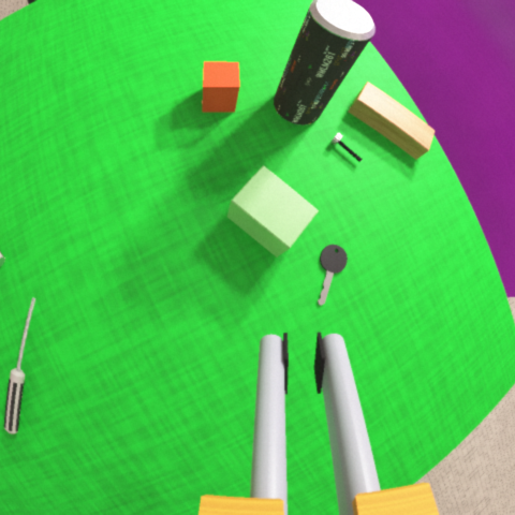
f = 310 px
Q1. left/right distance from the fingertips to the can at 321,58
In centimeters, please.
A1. From here, 2.4 cm right.

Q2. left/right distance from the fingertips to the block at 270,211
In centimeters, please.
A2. From here, 1.5 cm left.

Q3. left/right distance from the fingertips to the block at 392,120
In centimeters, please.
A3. From here, 11.4 cm right.

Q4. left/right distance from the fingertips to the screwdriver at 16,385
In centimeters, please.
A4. From here, 24.3 cm left.

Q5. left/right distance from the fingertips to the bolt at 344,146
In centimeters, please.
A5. From here, 5.9 cm right.

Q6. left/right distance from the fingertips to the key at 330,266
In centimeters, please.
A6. From here, 3.9 cm right.

